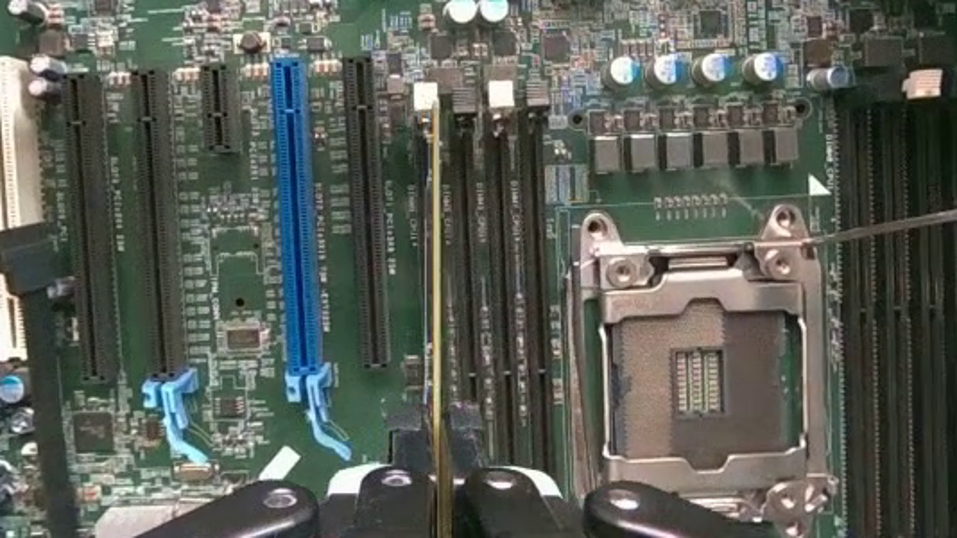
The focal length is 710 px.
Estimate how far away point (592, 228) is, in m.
0.211
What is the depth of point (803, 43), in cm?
20.6
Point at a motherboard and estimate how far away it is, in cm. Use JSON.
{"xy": [235, 22], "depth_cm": 20.9}
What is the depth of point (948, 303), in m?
0.208
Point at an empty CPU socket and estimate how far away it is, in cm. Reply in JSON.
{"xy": [699, 373], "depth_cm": 20.8}
